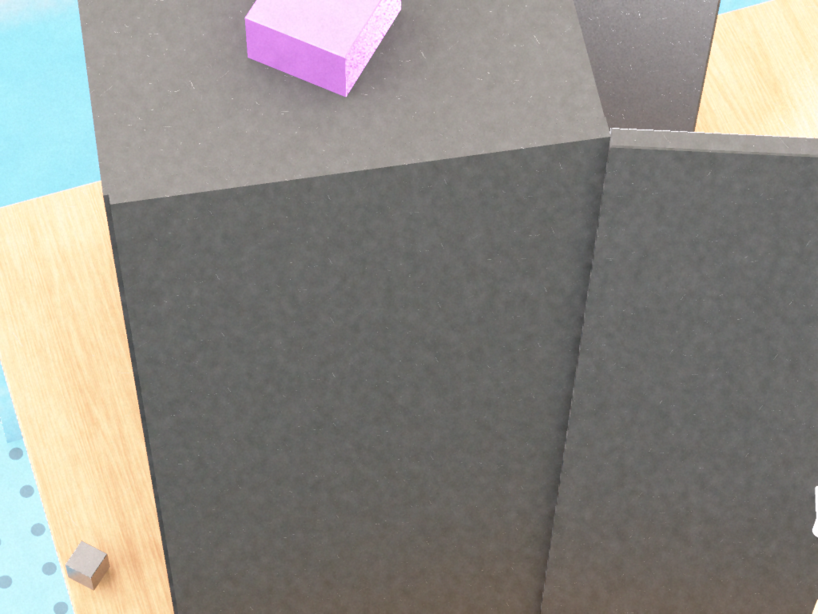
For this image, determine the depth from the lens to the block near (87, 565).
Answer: The camera is 1.99 m from the block near (87, 565).
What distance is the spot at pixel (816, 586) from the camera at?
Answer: 1.89 m, roughly.
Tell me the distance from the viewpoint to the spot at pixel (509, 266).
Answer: Around 1.50 m.
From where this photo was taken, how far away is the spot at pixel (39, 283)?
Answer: That's 2.17 m.
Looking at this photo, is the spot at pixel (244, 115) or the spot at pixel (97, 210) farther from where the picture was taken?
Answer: The spot at pixel (97, 210) is farther.
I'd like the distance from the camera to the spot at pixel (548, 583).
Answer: Depth: 1.90 m.
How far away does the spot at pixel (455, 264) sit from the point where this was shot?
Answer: That's 1.48 m.
